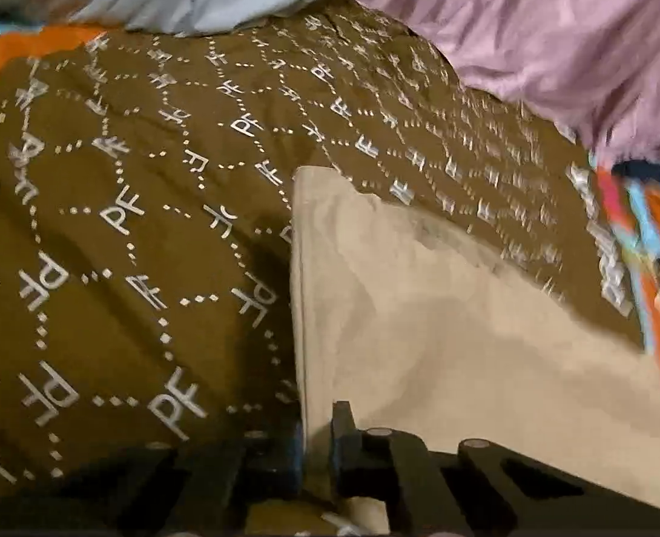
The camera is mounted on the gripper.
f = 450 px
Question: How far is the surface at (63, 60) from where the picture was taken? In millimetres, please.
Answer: 357 mm

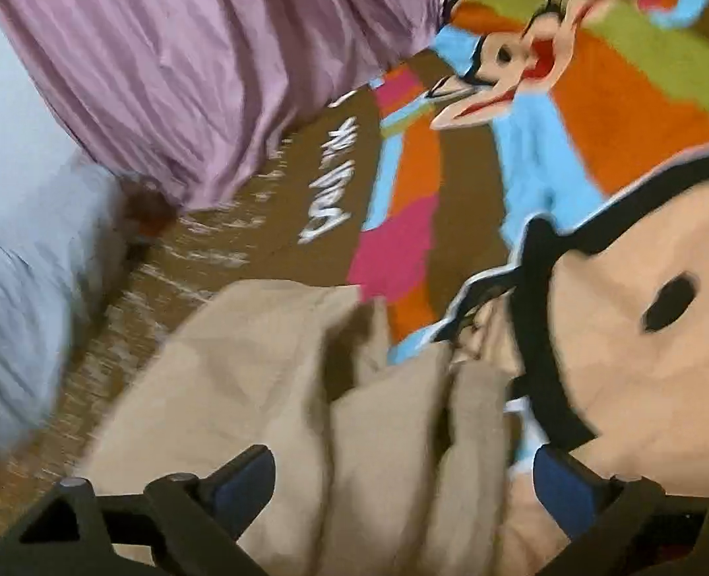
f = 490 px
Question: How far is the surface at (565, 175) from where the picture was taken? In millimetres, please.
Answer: 331 mm

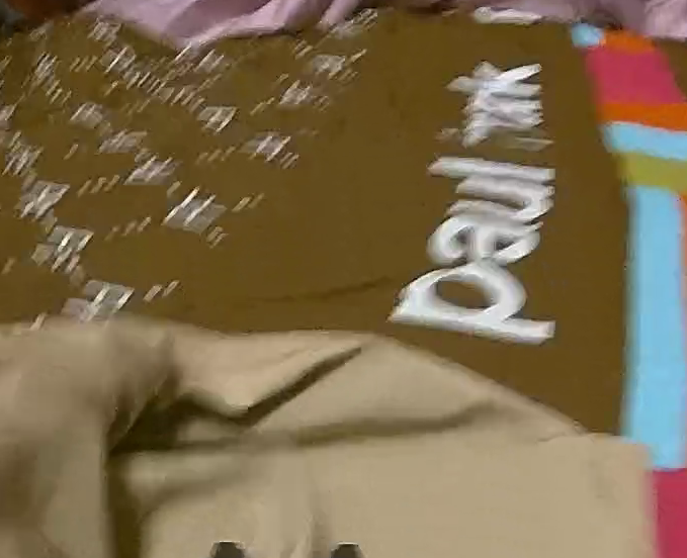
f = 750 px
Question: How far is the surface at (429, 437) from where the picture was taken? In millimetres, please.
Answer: 204 mm

